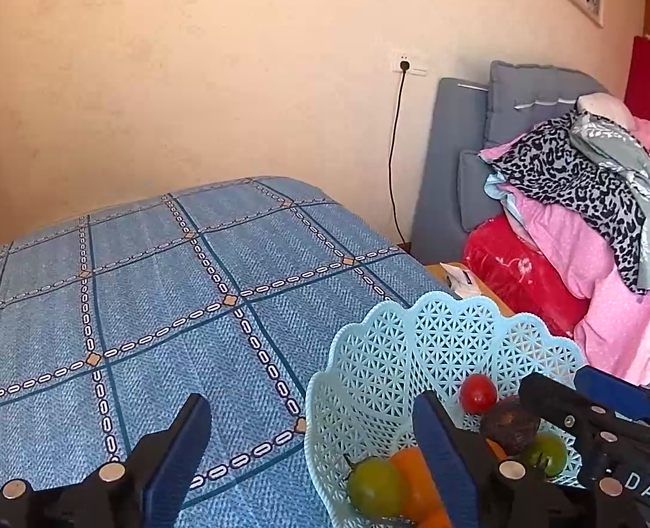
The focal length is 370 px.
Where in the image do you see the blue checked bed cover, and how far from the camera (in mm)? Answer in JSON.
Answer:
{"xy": [78, 327], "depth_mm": 262}

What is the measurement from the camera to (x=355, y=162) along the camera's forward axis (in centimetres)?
136.5

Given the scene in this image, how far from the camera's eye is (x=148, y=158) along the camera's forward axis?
38.44 inches

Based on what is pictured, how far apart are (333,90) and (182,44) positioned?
20.85 inches

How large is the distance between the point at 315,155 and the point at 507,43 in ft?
3.77

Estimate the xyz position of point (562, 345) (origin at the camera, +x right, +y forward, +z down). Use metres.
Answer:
(0.179, 0.226, 0.056)

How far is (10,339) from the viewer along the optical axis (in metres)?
0.23

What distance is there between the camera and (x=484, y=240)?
4.396ft

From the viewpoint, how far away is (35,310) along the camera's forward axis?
0.893 feet

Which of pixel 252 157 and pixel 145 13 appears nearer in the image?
pixel 145 13

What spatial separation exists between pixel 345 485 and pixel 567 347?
19.2 centimetres

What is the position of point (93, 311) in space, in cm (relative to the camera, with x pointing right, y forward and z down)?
(-20.8, 28.0, 3.8)

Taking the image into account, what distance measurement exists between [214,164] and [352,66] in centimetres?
57.8

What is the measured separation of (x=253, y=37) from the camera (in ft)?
3.08

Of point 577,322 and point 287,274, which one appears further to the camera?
point 577,322

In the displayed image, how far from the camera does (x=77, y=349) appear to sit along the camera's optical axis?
244 millimetres

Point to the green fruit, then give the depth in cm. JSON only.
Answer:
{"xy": [375, 487], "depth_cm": 14.3}

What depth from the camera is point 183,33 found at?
2.734 ft

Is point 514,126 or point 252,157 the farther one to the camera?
point 514,126
